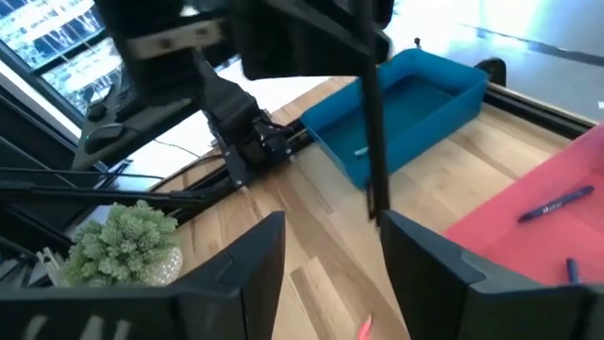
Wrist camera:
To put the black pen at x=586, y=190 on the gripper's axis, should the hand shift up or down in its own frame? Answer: For pointing at the black pen at x=586, y=190, the required vertical shift in the end effector's frame is down.
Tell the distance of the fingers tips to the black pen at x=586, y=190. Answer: The fingertips are 38.5 centimeters from the black pen at x=586, y=190.
